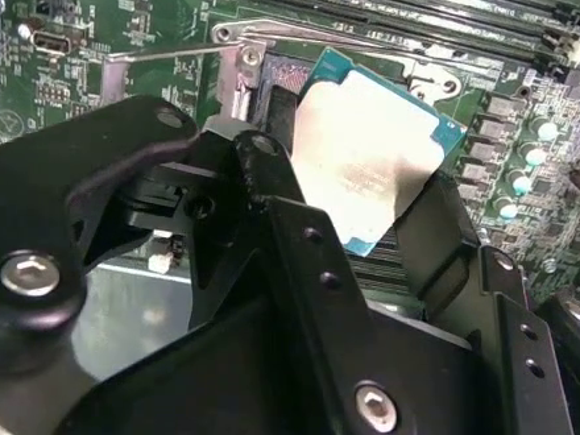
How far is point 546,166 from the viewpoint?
9.07 inches

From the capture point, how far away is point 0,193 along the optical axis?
0.072 meters

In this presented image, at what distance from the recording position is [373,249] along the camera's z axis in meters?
0.256

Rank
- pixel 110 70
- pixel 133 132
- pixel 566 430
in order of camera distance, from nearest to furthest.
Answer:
pixel 566 430
pixel 133 132
pixel 110 70

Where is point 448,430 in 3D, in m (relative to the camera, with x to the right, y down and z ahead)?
(0.023, 0.030, 0.075)

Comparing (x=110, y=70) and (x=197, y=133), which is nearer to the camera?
(x=197, y=133)

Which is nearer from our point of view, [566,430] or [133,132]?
[566,430]

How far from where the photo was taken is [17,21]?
0.206 meters

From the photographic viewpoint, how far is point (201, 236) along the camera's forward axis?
0.110 meters

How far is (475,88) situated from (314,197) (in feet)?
0.346

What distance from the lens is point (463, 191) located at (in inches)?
9.11

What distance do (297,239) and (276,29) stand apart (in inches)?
5.50

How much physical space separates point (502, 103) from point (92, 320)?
197 mm

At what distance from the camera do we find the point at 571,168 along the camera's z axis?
0.754 ft

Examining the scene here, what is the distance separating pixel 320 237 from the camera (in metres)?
0.088

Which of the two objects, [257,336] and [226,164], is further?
[226,164]

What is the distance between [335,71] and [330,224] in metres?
0.055

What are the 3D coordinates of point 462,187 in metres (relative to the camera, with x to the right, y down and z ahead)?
(0.077, -0.013, 0.230)

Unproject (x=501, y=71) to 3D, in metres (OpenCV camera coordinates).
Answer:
(0.087, -0.060, 0.207)

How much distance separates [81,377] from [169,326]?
17.8 centimetres

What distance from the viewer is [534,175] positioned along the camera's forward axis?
0.233 m

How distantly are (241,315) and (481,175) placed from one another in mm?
184

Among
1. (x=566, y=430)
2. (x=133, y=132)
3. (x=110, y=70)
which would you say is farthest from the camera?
(x=110, y=70)
